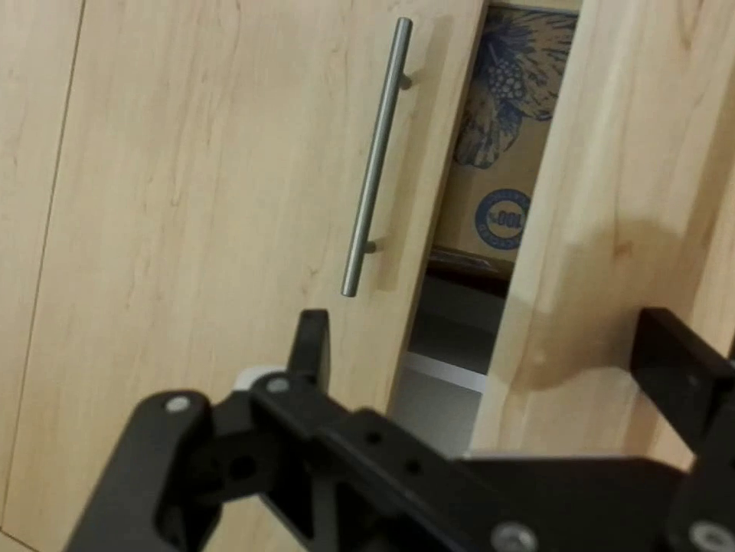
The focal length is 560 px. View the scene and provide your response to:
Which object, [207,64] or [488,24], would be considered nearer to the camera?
[488,24]

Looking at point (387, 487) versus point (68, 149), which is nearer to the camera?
point (387, 487)

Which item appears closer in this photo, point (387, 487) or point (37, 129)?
point (387, 487)

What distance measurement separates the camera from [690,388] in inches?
5.11

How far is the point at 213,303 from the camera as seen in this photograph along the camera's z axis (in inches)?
19.66

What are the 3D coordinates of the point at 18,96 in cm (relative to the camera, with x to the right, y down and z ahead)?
(-36.0, -18.6, 58.8)

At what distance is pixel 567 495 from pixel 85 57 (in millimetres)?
605

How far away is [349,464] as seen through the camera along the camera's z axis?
3.41 inches

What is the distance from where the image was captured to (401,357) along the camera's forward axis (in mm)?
442

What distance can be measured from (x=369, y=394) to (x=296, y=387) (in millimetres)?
338

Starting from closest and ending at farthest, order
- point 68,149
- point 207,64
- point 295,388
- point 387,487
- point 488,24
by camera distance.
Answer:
point 387,487 → point 295,388 → point 488,24 → point 207,64 → point 68,149

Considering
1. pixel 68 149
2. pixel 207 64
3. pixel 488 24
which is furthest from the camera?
pixel 68 149

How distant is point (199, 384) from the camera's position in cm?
50.8

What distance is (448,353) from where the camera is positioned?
0.53 m

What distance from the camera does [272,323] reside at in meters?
0.47

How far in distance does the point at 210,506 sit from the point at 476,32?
15.43 inches

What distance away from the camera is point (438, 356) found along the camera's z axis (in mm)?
518

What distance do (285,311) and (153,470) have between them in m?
0.38

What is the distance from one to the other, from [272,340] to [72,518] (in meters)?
0.31

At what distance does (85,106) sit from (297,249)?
0.898ft

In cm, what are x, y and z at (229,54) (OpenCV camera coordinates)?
(-11.9, -19.1, 48.7)

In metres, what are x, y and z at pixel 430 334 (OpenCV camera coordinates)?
(0.066, 0.061, 0.581)

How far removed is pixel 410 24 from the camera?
0.40 m
